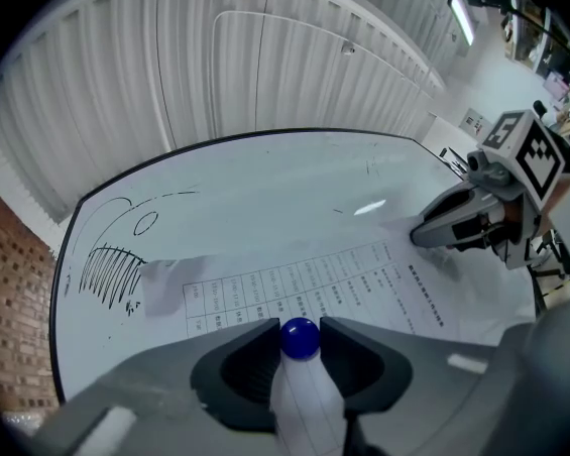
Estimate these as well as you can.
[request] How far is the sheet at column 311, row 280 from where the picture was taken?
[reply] ~11.9 cm
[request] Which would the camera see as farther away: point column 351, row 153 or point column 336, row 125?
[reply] point column 336, row 125
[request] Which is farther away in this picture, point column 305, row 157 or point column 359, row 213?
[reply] point column 305, row 157
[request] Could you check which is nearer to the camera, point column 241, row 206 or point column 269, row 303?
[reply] point column 269, row 303
